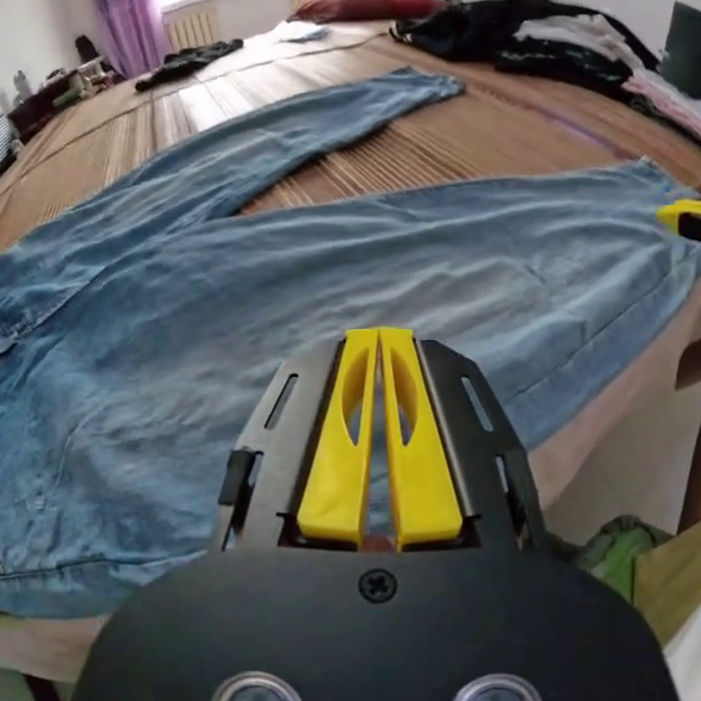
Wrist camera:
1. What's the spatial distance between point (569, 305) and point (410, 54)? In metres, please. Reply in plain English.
Approximately 1.206 m.
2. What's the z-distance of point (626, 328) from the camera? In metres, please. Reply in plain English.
Maybe 0.335 m.
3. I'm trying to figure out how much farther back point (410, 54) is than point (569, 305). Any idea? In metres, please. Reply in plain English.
The gap is 0.595 m.
